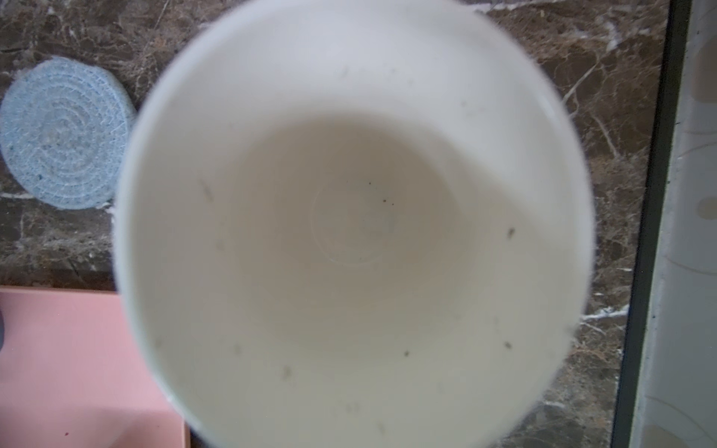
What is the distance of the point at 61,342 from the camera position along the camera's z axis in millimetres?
208

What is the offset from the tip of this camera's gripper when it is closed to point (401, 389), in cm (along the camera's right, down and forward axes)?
(1.1, -1.4, -3.7)

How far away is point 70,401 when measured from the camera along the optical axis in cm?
21.3

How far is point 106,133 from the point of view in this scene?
0.627 feet

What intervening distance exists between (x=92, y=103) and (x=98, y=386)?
0.705 ft

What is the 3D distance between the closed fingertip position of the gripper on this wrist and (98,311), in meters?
0.238

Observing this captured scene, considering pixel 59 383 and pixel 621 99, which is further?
pixel 59 383

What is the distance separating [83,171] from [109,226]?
0.139ft

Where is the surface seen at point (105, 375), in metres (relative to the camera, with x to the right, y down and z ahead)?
(-0.211, 0.120, 0.210)

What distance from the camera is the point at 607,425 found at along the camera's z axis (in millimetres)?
207

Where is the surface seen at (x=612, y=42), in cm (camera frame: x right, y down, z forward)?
(18.7, -12.4, 18.5)

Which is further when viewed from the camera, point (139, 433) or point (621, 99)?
point (139, 433)

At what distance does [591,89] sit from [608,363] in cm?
20.2

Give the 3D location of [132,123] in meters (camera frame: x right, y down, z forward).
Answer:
(-0.170, -0.070, 0.190)

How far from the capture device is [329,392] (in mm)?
71

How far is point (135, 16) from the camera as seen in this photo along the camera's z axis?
0.190m

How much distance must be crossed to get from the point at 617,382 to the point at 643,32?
9.94 inches

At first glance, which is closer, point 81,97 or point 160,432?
point 81,97

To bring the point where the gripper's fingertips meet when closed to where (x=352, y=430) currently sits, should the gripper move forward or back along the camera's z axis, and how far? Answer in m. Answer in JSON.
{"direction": "back", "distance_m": 0.038}

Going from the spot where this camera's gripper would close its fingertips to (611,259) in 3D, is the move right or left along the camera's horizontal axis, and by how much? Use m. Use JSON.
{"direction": "right", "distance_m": 0.199}

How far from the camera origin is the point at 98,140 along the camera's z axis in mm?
192

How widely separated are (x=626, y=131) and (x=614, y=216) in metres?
0.060

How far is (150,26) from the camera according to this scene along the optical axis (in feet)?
0.626

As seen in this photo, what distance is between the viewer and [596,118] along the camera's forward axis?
0.189 m

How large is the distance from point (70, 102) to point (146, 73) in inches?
2.34
